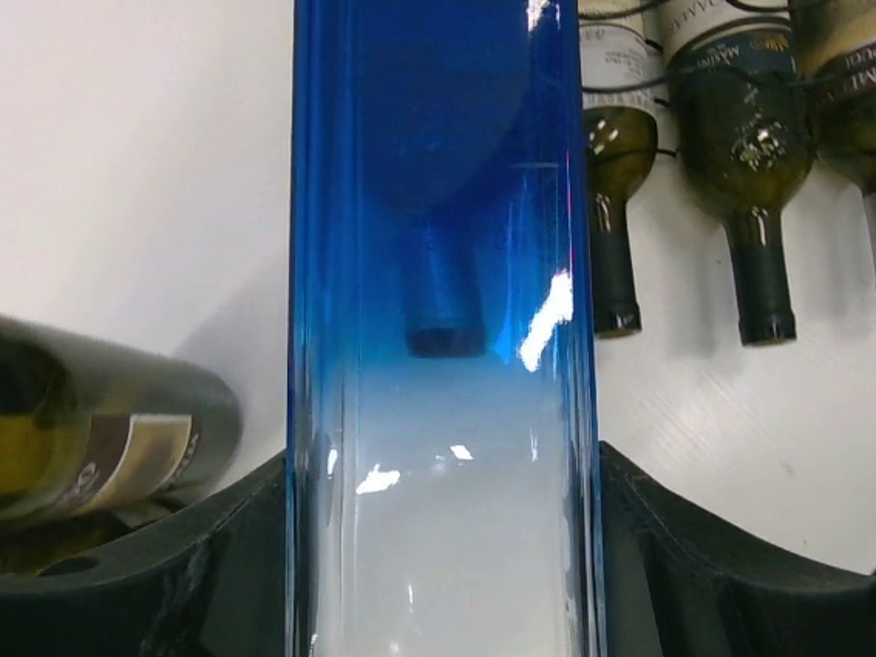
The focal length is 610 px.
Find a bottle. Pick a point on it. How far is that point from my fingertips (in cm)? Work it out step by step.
Where the fingertips would meet: pixel (457, 454), depth ≈ 14.9 cm
Bottle: pixel (745, 142), depth ≈ 33.4 cm
Forward = object depth - fingertip depth = 33.4 - 14.9 = 18.5 cm
Right of the fingertips ≈ 15.2 cm
Down from the fingertips ≈ -15.0 cm
Distance = √(forward² + right² + down²) = √(18.5² + 15.2² + (-15.0)²) = 28.3 cm
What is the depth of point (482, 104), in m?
0.12
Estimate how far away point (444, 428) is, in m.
0.12
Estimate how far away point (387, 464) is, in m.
0.11
